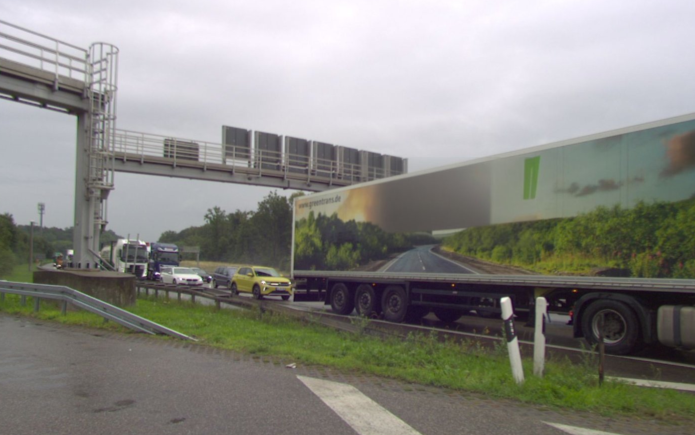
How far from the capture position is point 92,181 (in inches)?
579

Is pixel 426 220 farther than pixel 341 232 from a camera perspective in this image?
No

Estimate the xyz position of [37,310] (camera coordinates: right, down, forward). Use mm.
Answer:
(-7786, 2251, 12036)

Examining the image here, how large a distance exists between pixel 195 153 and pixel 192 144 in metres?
0.46

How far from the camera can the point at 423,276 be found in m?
13.0

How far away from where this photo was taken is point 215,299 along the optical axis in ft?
47.4

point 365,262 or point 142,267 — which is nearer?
point 365,262

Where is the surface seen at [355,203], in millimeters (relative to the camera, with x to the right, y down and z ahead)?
(239, -425, 15570)

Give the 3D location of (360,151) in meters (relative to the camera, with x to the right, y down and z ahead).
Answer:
(0.79, -3.96, 31.46)

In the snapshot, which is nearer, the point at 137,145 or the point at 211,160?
the point at 137,145

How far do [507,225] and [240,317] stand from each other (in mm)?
6696

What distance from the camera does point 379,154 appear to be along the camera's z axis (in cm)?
3272

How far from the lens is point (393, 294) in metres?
14.0

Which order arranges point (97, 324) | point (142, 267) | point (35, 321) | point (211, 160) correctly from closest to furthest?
point (97, 324) < point (35, 321) < point (211, 160) < point (142, 267)

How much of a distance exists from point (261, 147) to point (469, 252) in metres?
18.0

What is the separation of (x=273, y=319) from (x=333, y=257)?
198 inches

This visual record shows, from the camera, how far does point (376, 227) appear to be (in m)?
14.6

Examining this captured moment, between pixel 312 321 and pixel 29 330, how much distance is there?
18.3 feet

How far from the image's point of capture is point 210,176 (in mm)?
24597

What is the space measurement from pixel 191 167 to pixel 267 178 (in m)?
4.14

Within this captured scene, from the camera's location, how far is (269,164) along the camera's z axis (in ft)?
86.4

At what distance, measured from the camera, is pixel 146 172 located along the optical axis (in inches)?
894

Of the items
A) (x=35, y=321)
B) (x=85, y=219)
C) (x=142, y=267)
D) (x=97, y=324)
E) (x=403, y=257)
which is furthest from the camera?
(x=142, y=267)
